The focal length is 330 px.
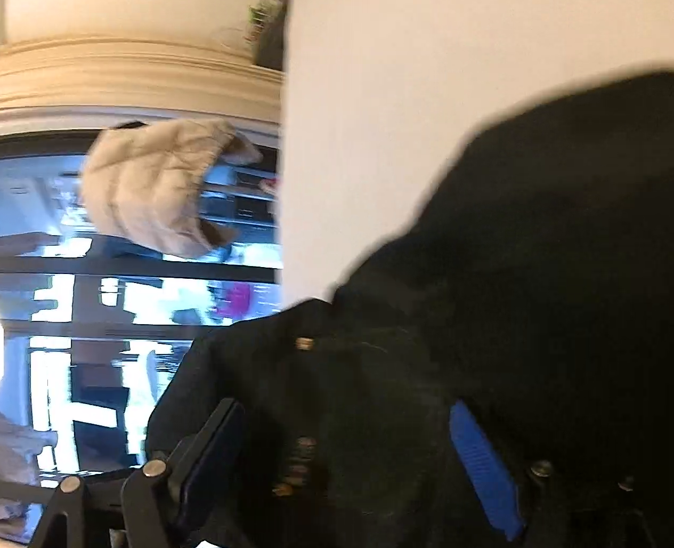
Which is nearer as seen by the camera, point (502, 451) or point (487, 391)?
point (502, 451)

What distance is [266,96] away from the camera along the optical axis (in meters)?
1.50

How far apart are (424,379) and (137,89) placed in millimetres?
1763

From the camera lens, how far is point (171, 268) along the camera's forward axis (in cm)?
142.6

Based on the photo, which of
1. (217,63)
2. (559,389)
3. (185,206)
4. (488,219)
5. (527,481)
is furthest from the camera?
(217,63)

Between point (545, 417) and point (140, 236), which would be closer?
point (545, 417)

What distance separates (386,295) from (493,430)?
0.318 feet

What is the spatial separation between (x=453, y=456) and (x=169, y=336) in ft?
4.67

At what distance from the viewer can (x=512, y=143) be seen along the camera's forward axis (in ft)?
0.40

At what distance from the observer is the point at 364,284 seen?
18.7 cm

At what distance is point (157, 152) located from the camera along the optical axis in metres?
0.98

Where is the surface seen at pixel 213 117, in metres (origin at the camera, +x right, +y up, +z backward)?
(-0.601, 0.785, -1.400)

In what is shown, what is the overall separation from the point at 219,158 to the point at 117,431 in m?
2.17

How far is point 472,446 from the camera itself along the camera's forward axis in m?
0.09

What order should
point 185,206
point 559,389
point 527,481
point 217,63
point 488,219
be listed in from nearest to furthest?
point 527,481 < point 559,389 < point 488,219 < point 185,206 < point 217,63

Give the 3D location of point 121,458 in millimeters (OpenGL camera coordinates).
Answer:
(-1707, -1361, -1827)

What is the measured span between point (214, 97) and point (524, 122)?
5.485ft

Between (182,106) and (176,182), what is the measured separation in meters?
0.65

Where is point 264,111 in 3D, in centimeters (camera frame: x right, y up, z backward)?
(-36.7, 83.4, -149.0)

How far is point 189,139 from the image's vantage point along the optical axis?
1000 millimetres

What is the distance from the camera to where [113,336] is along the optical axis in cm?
110.9

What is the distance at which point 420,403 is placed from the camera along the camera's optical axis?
5.59 inches

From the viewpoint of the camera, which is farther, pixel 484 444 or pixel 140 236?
pixel 140 236
